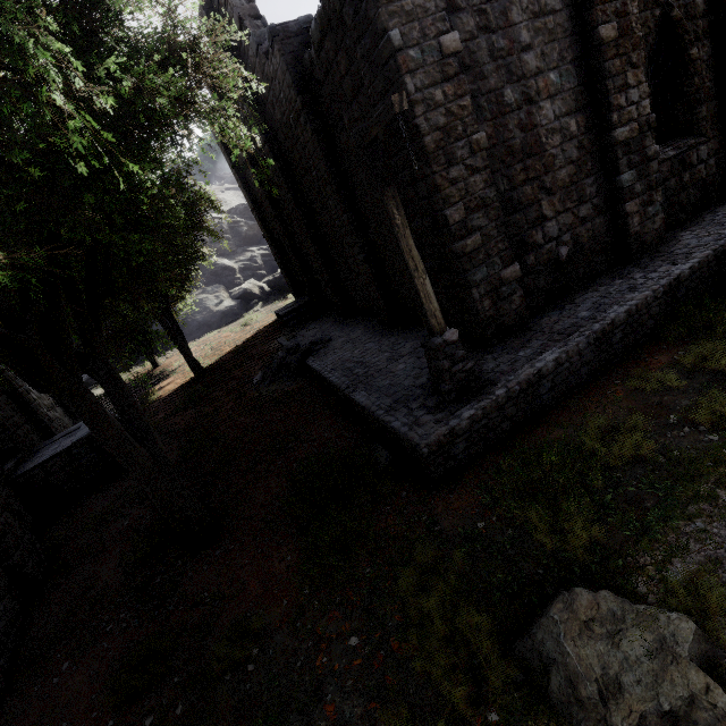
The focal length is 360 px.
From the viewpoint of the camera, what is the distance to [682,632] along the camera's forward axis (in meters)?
3.02

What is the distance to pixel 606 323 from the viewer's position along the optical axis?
687 cm

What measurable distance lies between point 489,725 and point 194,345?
88.3ft

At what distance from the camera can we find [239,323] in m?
28.2

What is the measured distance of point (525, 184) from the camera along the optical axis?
7.98m

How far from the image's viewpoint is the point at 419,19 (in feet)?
20.3

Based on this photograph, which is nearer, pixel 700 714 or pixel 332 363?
pixel 700 714

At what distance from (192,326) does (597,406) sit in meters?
30.1

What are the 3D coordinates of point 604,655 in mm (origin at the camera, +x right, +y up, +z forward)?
(2053, -2488, 3092)

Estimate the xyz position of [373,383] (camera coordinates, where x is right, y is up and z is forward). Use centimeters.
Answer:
(27, -53, 910)

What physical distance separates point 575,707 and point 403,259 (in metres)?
5.71

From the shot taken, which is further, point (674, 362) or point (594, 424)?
point (674, 362)

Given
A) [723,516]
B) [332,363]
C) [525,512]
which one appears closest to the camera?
[723,516]

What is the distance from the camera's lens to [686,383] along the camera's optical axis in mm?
5949

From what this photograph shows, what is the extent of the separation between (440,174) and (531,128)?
271cm

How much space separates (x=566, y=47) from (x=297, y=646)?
11.9 m

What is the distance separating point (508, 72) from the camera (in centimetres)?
731

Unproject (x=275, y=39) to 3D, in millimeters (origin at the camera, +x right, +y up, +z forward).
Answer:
(-2376, 8755, 9812)

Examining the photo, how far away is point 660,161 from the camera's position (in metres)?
9.28

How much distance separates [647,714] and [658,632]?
665 millimetres

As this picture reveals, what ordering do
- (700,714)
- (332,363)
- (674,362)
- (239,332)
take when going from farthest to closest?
(239,332)
(332,363)
(674,362)
(700,714)

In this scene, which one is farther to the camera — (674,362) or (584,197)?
(584,197)

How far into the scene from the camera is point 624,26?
7.73 m
